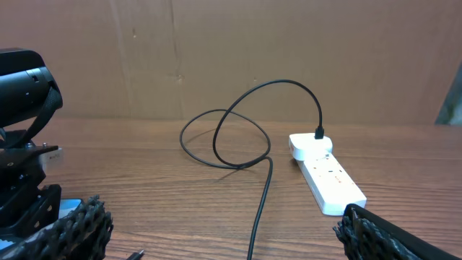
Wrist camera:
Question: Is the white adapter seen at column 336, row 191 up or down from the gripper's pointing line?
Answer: Down.

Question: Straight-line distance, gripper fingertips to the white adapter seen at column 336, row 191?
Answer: Approximately 29.5 cm.

